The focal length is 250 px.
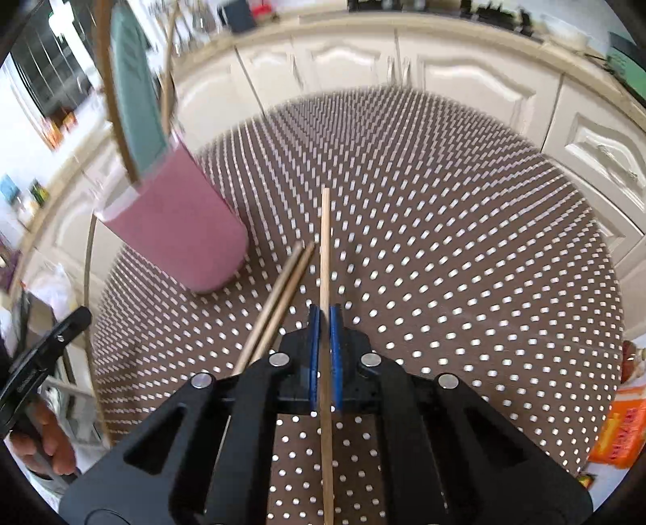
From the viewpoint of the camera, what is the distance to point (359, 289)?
0.168 m

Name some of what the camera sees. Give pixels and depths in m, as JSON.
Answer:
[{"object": "pink cup", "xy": [178, 226], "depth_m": 0.139}]

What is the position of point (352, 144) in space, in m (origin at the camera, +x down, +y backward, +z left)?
(-0.112, -0.250, -0.030)

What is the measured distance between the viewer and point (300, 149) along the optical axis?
26.7 centimetres

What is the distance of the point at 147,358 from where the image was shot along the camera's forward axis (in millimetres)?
176

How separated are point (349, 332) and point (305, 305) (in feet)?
0.254

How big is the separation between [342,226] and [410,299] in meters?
0.079

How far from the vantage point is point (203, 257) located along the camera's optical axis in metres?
0.166

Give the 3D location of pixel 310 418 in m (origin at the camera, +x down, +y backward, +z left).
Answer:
(0.105, -0.129, 0.009)

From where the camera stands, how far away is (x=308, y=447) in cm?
11.8

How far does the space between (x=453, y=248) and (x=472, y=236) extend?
2.0cm

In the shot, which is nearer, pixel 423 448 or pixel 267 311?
pixel 423 448

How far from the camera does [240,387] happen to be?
0.062m

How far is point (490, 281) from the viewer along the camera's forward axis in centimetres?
14.5

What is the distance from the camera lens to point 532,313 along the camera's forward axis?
0.123 metres

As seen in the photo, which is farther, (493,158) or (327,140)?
(327,140)

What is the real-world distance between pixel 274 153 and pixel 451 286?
237mm

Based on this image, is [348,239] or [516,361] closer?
[516,361]
